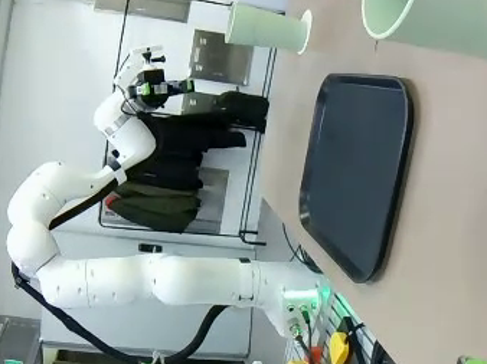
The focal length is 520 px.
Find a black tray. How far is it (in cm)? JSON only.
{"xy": [362, 118], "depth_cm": 72.4}
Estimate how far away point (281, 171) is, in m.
1.11
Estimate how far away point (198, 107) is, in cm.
436.1
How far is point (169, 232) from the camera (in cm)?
458.0
